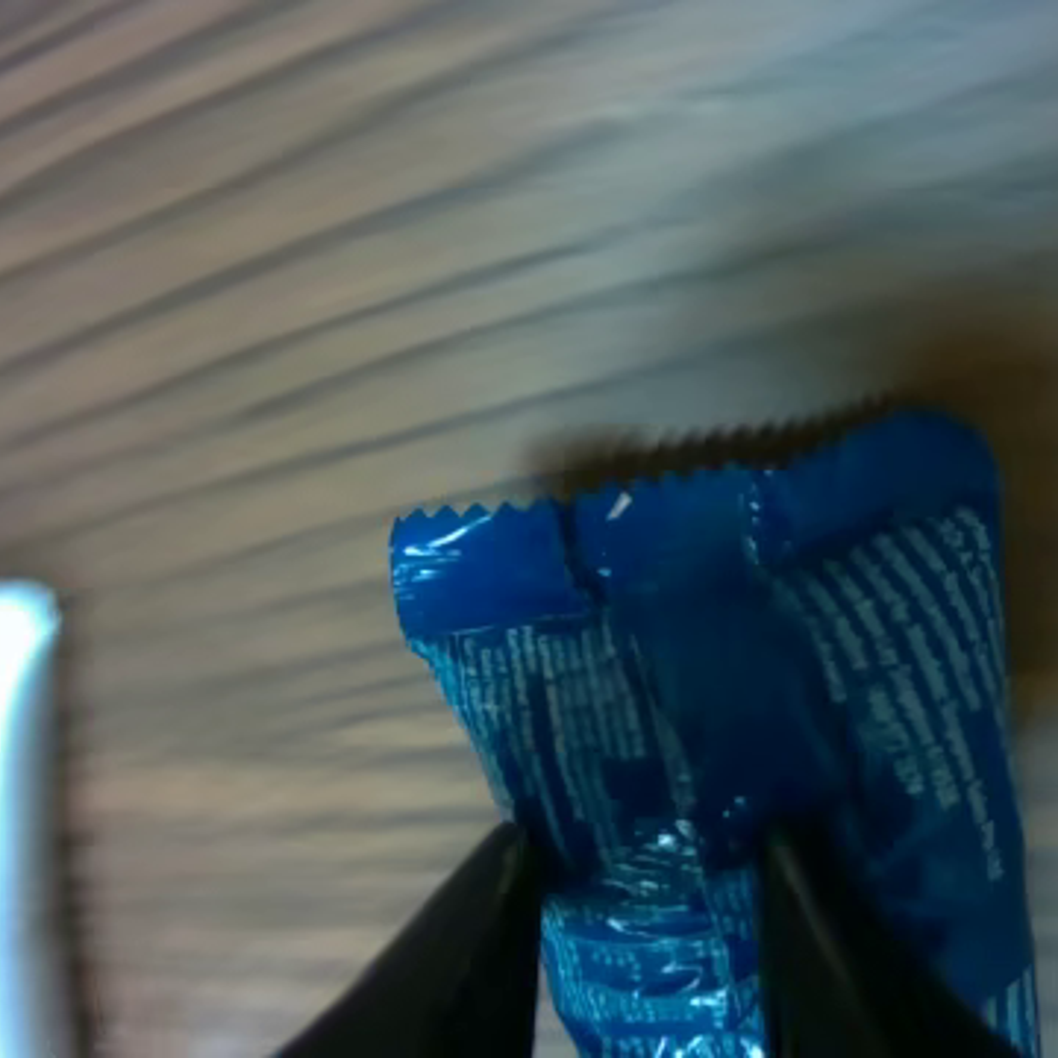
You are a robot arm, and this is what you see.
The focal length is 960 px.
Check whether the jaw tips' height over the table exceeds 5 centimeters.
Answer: no
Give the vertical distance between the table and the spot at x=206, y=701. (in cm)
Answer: 0
